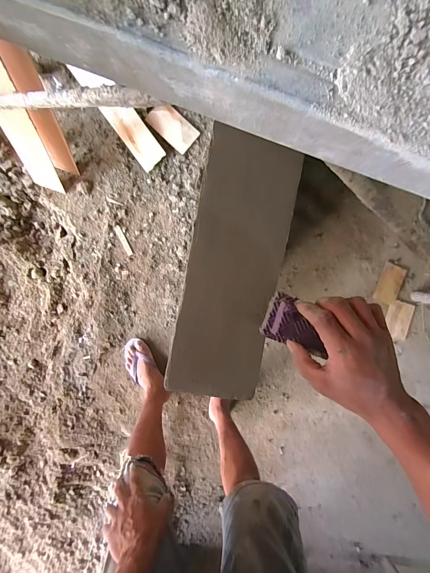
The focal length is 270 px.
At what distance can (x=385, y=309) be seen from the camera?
3.776ft

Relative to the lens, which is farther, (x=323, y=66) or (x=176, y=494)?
(x=176, y=494)

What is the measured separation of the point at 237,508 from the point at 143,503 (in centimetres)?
22.1

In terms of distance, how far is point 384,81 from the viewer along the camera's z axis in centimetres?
11.5

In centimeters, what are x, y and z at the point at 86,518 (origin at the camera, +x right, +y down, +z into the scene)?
(-52.3, 94.6, 111.0)

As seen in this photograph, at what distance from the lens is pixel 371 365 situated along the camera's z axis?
0.902 feet

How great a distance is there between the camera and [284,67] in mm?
113

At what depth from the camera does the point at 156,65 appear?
117 mm

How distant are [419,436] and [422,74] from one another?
12.09 inches

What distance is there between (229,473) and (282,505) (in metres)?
0.162

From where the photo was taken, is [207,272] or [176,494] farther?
[176,494]

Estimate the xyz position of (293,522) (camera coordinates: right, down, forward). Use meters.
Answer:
(0.179, 0.538, 0.620)

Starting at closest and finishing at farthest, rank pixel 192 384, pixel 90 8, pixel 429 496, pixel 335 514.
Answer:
pixel 90 8 → pixel 429 496 → pixel 192 384 → pixel 335 514

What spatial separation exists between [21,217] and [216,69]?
3.998 feet

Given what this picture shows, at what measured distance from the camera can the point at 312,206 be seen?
107.3 cm

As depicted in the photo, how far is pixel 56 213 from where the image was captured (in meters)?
1.043

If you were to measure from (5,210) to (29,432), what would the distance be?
894mm

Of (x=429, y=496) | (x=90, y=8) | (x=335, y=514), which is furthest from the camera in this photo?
(x=335, y=514)

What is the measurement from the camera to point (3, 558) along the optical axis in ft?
3.683

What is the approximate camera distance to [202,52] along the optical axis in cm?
10.9

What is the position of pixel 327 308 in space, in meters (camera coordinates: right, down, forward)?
(0.126, 0.025, 0.305)

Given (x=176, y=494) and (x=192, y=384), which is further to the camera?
(x=176, y=494)

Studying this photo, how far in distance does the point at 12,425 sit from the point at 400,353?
5.397ft
